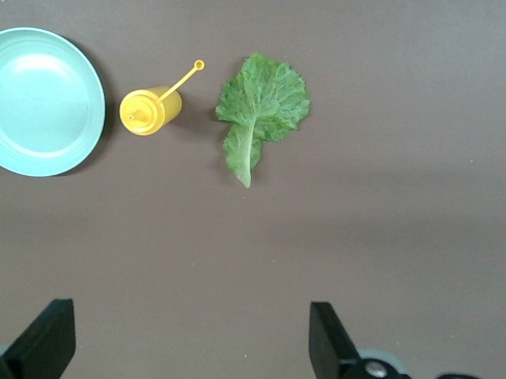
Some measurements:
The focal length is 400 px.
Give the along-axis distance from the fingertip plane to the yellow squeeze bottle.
252mm
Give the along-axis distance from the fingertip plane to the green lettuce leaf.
381mm
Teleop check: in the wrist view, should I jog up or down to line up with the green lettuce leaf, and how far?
Up: 100mm
